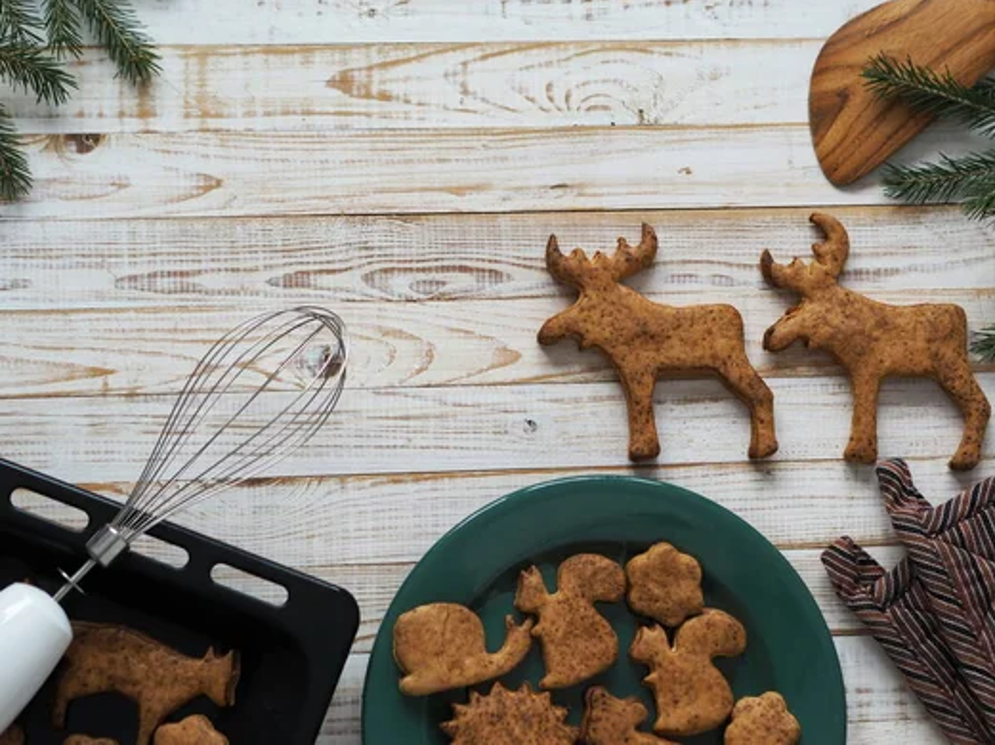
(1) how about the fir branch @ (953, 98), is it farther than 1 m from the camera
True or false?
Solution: False.
